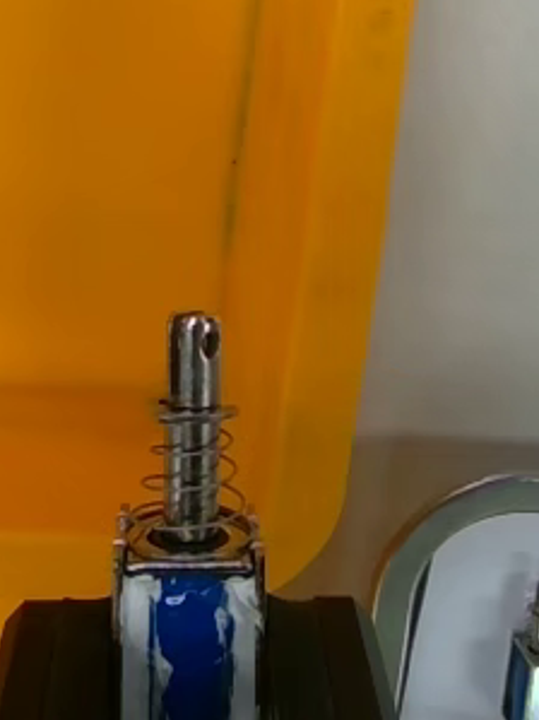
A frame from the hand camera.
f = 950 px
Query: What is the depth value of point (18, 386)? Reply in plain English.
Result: 261 mm, roughly.
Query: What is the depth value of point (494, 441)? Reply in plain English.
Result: 294 mm, roughly.
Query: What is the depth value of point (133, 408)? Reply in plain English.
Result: 264 mm, roughly.
